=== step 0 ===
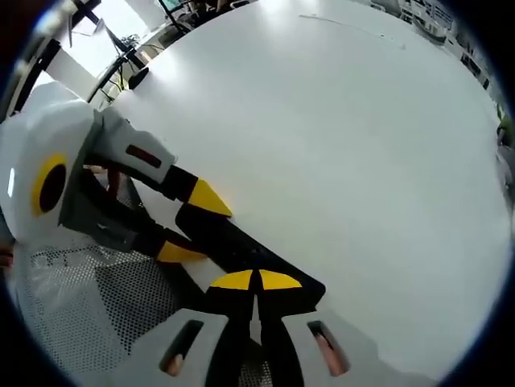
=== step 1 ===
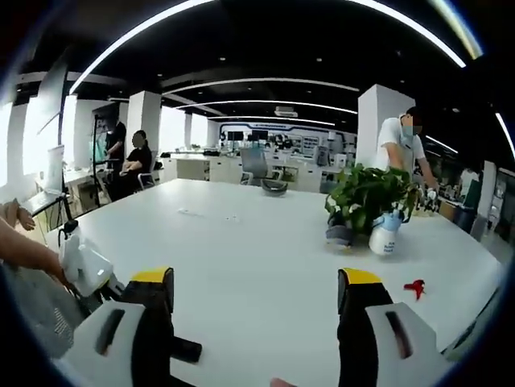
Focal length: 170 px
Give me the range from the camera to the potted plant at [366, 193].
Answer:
473 millimetres
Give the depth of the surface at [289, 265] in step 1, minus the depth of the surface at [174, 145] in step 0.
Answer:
218 millimetres
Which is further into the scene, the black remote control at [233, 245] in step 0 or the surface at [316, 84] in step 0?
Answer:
The surface at [316, 84] in step 0
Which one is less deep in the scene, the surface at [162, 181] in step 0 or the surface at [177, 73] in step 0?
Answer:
The surface at [162, 181] in step 0
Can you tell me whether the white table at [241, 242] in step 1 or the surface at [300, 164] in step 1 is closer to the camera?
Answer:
The white table at [241, 242] in step 1
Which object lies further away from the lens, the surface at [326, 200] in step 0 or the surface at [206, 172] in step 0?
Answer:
The surface at [206, 172] in step 0
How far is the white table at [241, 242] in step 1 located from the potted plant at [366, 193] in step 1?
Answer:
441 millimetres
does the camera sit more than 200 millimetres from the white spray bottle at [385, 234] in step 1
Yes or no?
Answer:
Yes
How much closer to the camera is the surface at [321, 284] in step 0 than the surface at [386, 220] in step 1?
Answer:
308 millimetres
